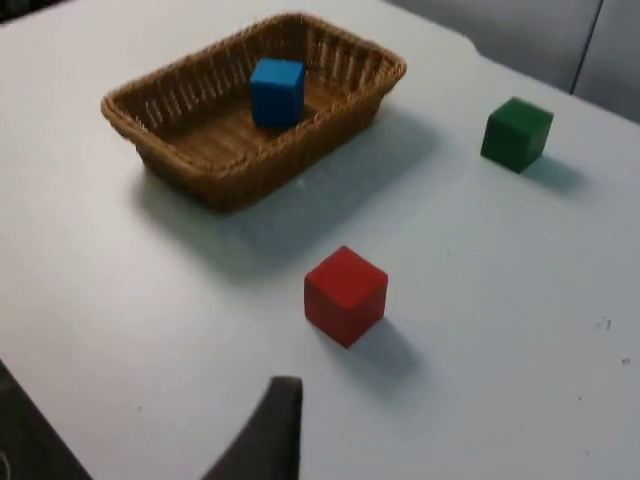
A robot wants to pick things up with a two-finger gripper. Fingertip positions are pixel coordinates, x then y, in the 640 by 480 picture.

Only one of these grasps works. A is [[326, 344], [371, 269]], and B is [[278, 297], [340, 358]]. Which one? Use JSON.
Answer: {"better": "A", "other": "slips"}

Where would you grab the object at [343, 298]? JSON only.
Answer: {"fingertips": [[298, 317], [398, 300]]}

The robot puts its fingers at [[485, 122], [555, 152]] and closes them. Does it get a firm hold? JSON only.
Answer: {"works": true}

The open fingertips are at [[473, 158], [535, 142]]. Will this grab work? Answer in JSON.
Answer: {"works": false, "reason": "finger_hits_object"}

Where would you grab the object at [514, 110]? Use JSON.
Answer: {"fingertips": [[474, 139], [551, 134]]}

